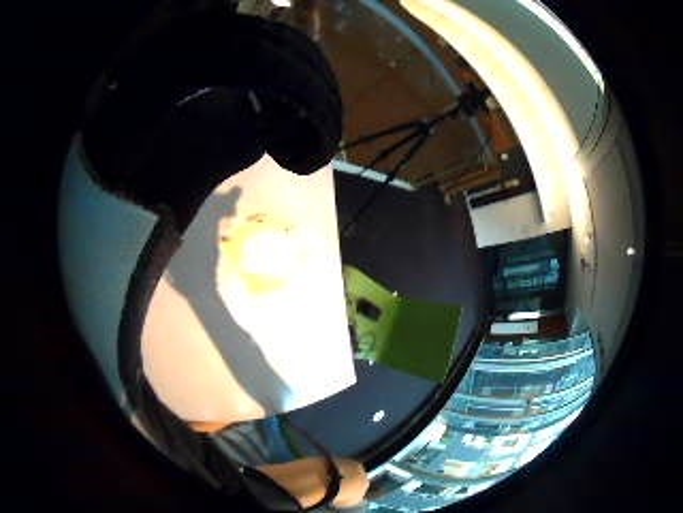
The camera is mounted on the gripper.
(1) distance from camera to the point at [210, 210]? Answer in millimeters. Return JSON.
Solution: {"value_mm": 228}
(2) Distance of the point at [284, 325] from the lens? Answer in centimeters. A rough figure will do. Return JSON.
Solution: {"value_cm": 28}
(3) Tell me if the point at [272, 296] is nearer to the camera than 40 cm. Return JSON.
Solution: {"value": true}
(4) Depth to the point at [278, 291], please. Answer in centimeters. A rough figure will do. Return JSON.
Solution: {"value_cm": 28}
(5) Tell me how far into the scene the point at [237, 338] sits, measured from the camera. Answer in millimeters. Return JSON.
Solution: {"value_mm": 225}
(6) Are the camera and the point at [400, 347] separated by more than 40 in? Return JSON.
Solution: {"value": false}
